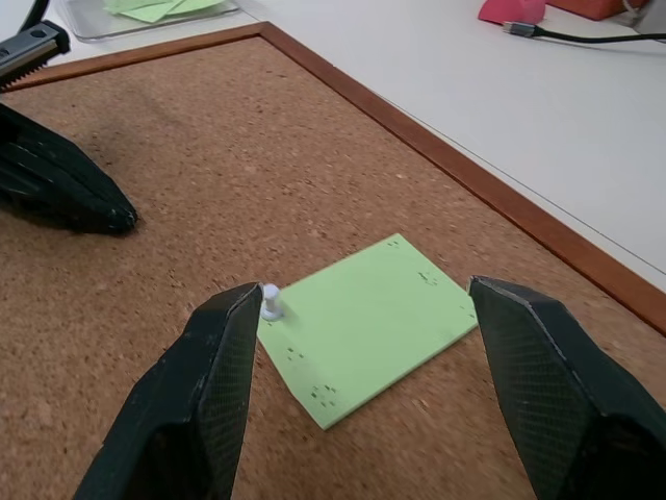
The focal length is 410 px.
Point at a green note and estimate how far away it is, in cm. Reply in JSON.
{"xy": [365, 323], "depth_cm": 14.7}
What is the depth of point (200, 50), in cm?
28.9
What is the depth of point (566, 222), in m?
0.20
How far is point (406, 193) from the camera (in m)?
0.20
